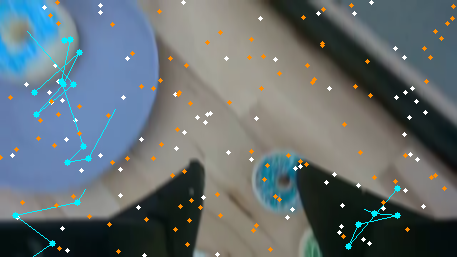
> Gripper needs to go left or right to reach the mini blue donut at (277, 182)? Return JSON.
{"result": "right"}
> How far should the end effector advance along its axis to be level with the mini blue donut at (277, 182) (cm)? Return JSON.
{"result_cm": 5.5}
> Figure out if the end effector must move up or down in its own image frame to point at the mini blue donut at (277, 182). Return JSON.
{"result": "down"}
